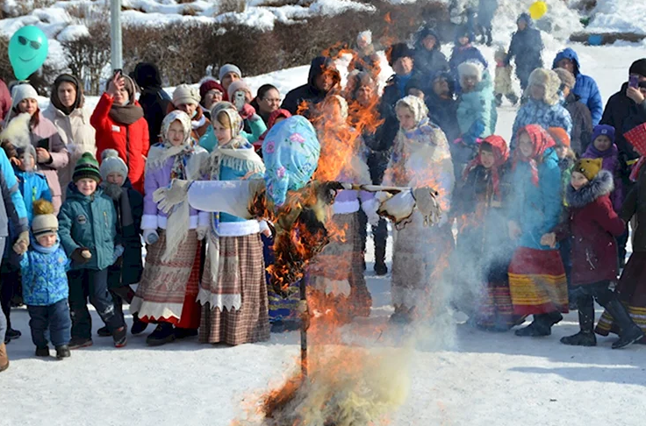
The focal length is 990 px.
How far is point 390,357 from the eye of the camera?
3.61m

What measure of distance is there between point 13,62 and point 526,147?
173 inches

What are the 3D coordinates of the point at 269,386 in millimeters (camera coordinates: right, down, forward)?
(-287, 925, 5226)

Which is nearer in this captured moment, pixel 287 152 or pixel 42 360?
pixel 287 152

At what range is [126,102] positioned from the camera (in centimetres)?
788

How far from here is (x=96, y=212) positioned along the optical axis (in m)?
6.74

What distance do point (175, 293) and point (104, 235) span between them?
2.12ft

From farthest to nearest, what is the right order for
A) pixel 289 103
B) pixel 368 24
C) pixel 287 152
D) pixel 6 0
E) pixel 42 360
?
pixel 6 0 → pixel 368 24 → pixel 289 103 → pixel 42 360 → pixel 287 152

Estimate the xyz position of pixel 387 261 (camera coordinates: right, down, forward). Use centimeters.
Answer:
(61, 46, 931)

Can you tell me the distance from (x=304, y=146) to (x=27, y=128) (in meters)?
4.61

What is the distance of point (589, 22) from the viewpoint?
31169 millimetres

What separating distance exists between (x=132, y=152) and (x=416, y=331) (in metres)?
4.38

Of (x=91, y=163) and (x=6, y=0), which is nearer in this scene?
(x=91, y=163)

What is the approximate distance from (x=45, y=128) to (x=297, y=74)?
454 inches

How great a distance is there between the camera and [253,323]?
6.94 meters

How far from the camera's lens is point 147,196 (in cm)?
686

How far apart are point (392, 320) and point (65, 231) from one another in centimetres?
242

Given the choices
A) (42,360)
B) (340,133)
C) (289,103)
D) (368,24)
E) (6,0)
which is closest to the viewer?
(340,133)

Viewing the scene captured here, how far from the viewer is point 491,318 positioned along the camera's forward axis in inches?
285

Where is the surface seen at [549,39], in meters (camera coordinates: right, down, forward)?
(5.72, -4.39, 25.13)

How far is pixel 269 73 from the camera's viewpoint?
63.9ft

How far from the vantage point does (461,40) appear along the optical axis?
960 cm

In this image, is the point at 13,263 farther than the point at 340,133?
Yes
